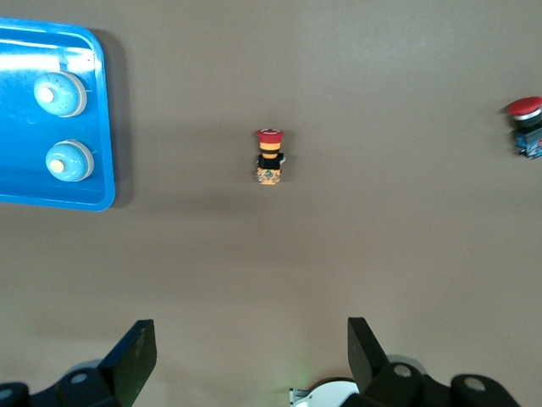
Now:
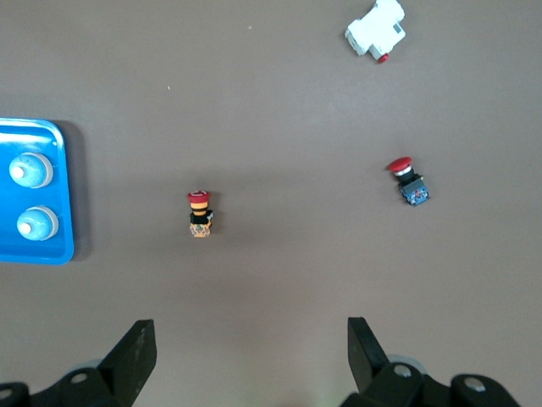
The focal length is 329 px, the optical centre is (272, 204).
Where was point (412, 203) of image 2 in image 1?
[531, 154]
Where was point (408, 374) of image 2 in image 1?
on the gripper
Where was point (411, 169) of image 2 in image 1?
[539, 112]
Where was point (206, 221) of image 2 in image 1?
[277, 166]
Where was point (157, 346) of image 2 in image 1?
[206, 304]
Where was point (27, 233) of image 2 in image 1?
[59, 172]
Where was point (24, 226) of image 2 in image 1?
[56, 164]
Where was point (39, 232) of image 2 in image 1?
[73, 172]
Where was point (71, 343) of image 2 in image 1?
[109, 298]
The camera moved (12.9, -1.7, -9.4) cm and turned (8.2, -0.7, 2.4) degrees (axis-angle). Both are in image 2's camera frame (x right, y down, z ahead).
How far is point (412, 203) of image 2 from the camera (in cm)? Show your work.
Match in image 1: (531, 154)
Lens distortion: small
With the camera's turn undone = (531, 154) rotated by (-8.2, 0.7, -2.4) degrees = (533, 190)
Disparity in x = 533 - 412 = 121 px
Pixels from centre = 533 - 272 = 261 px
Depth = (focal length × move right - pixels from centre × move ahead) / disparity = (329 × 12.9 - 261 × (-9.4)) / 121 = (4244.1 - (-2453.4)) / 121 = 6697.5 / 121 = 55.4 cm
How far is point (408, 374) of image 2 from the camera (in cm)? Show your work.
Match in image 1: it moves with the camera, so can't triangulate
Depth ≈ 10.2 cm
